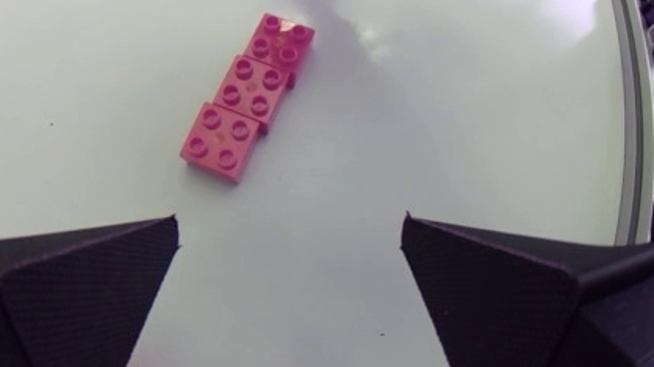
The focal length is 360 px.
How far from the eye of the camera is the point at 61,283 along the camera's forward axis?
5.1 cm

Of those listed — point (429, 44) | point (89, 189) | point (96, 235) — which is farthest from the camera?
point (429, 44)

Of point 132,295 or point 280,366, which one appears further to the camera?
point 280,366

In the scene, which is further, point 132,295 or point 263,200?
point 263,200

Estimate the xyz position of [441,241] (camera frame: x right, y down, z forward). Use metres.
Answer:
(0.031, 0.016, 0.091)

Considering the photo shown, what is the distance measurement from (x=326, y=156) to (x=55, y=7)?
22.8 centimetres

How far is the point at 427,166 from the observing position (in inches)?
8.07

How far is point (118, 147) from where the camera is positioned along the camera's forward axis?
17.8cm

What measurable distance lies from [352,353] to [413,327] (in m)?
0.037

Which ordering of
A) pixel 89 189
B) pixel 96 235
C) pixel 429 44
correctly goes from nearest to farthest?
pixel 96 235, pixel 89 189, pixel 429 44

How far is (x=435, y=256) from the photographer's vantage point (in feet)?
0.308

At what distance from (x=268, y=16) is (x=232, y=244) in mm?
126

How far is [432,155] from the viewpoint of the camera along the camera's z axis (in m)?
0.206

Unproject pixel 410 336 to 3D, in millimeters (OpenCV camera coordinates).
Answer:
(49, 89, 188)

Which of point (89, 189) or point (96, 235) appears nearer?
point (96, 235)

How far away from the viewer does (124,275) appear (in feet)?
0.245

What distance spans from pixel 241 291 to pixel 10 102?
20.2 cm

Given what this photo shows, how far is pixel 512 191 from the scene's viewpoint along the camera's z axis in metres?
0.212

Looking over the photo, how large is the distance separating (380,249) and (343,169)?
4.9 cm

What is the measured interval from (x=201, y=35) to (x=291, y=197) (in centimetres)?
11.4

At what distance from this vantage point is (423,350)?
18.8 cm

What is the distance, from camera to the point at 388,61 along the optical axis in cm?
21.2

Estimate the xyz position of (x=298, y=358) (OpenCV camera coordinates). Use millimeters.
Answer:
(-13, 96, 177)
